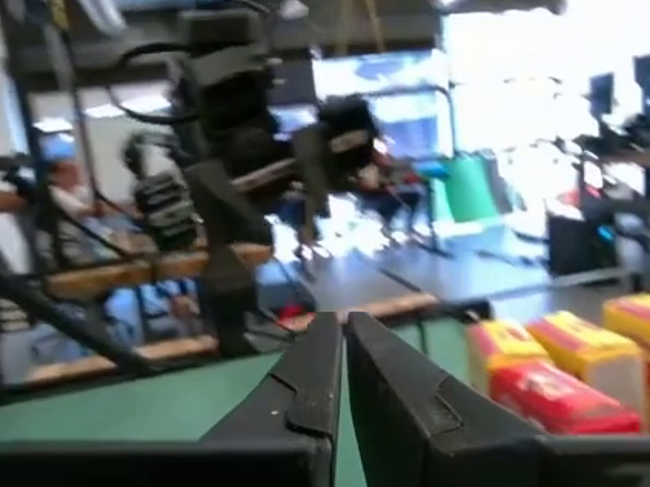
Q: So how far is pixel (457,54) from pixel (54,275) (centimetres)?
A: 417.1cm
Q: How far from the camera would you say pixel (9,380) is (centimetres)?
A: 77.0cm
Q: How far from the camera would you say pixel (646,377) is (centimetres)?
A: 36.3cm
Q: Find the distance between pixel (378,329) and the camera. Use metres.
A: 0.096m
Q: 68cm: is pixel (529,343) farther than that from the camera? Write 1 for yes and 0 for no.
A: 0
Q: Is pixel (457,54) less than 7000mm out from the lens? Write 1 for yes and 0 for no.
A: 1
